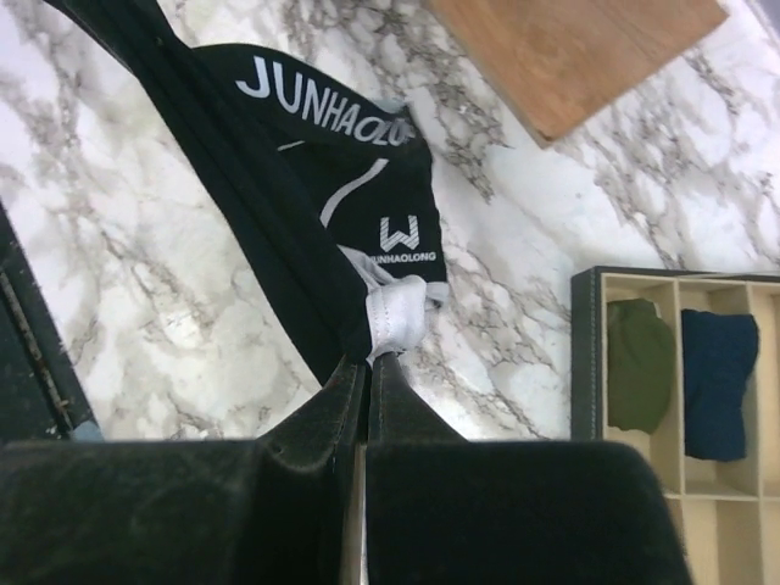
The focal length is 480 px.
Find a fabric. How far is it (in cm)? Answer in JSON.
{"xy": [719, 341], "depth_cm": 35.6}
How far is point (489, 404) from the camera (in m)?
0.399
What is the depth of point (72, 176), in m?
0.413
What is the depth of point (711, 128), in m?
0.440
